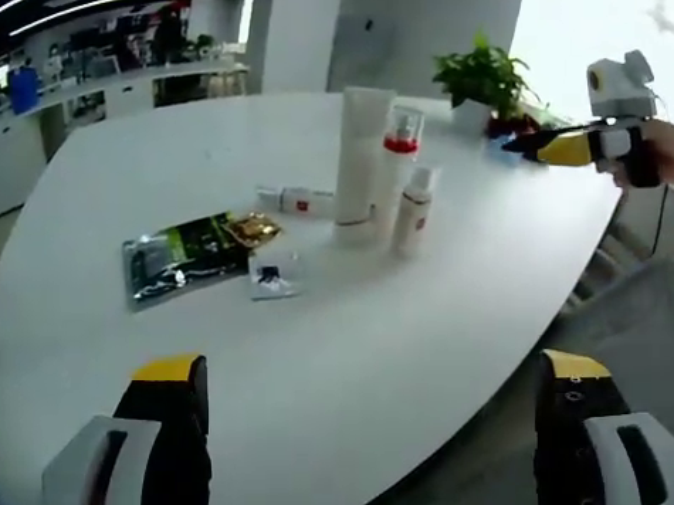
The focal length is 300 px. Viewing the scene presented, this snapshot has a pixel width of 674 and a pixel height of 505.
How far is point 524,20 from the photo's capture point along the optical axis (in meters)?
1.46

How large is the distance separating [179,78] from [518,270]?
3.43 meters

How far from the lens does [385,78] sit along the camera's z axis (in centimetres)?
268.6

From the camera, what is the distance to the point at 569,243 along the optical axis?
0.44 meters

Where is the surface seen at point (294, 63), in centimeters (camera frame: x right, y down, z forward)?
(-43.2, -174.0, 237.4)

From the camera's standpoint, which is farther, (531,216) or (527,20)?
(527,20)

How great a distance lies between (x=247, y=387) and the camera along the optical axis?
214 millimetres

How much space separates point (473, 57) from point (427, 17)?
196.1cm

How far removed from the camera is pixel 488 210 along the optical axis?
1.597 feet

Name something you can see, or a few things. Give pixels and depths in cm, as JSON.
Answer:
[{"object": "tall white tube", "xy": [362, 158], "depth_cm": 29.7}, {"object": "small spray bottle", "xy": [415, 212], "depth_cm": 31.3}, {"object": "red collar", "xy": [400, 143], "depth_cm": 31.2}, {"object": "white table", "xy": [305, 363], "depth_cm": 23.8}]

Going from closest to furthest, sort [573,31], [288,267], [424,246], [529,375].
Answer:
[529,375] < [288,267] < [424,246] < [573,31]

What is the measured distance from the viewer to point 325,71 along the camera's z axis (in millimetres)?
2607

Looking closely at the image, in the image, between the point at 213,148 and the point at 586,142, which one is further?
the point at 213,148

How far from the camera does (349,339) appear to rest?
262 millimetres

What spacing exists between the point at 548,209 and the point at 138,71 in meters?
3.21

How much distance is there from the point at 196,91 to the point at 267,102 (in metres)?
2.52

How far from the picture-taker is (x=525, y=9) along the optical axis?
4.568 ft

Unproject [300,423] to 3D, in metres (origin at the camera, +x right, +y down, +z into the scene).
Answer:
(-0.029, 0.127, 0.196)
